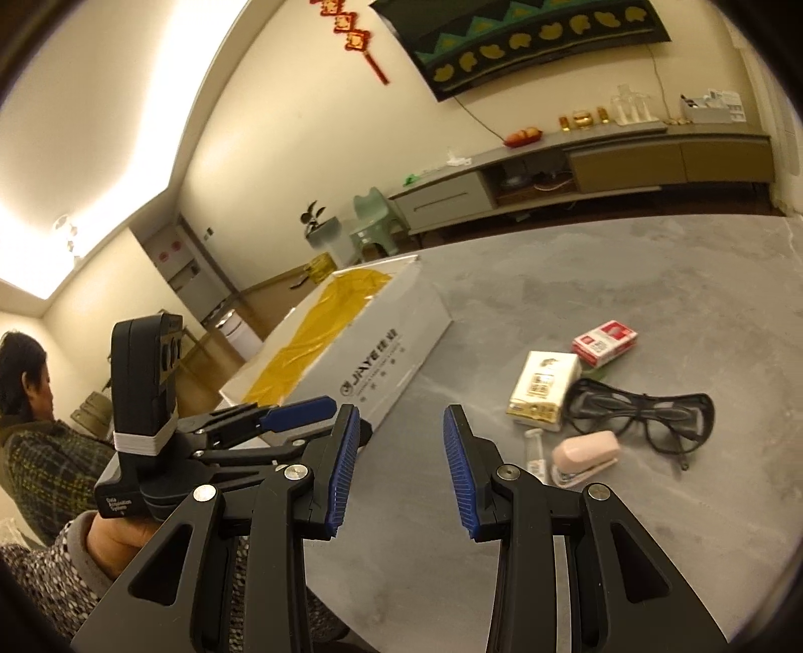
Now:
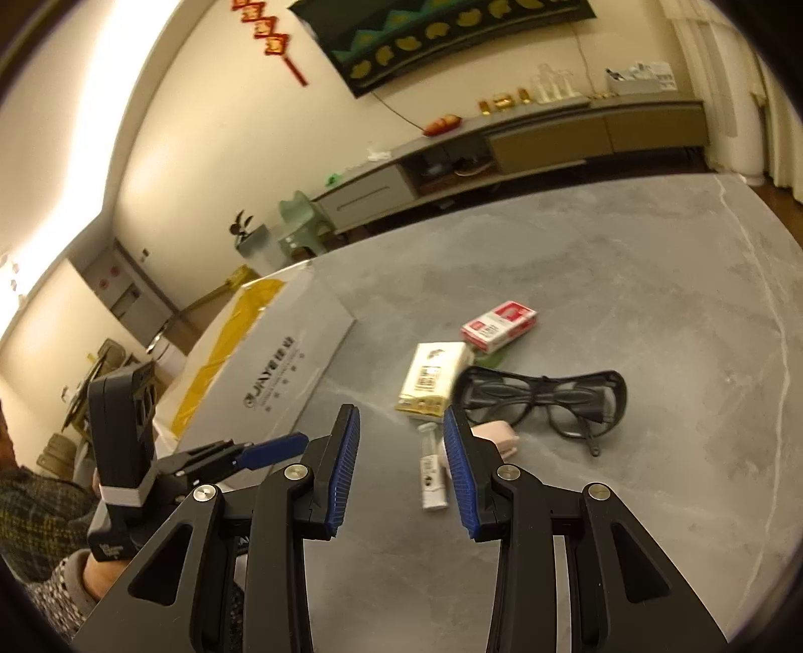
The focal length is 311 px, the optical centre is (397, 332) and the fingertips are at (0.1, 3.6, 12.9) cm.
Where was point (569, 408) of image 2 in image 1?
[668, 425]
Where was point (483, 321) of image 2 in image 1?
[592, 336]
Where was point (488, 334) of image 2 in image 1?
[598, 349]
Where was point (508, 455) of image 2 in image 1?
[608, 465]
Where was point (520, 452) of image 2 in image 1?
[619, 462]
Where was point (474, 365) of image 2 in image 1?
[584, 377]
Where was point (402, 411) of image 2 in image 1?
[511, 414]
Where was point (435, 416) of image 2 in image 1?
[546, 422]
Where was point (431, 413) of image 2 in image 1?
[543, 419]
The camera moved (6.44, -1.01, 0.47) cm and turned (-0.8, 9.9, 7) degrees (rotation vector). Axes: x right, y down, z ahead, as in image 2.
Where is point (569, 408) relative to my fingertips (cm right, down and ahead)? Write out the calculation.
Match in image 1: (668, 425)
Lens distortion: too large to triangulate
Depth by eye ≈ 20.1 cm
Right of the camera ≈ 12.8 cm
Down from the camera ≈ 5.7 cm
From the fingertips = (right, down, depth) − fingertips = (12.8, 5.7, 20.1) − (0.1, 3.6, 12.9) = (12.7, 2.1, 7.2) cm
Between the fingers? no
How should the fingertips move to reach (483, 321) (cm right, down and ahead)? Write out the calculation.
Match in image 1: (592, 336)
Lens distortion: too large to triangulate
Depth by eye ≈ 30.0 cm
Right of the camera ≈ 8.5 cm
Down from the camera ≈ -1.1 cm
From the fingertips = (right, down, depth) − fingertips = (8.5, -1.1, 30.0) − (0.1, 3.6, 12.9) = (8.4, -4.7, 17.1) cm
Between the fingers? no
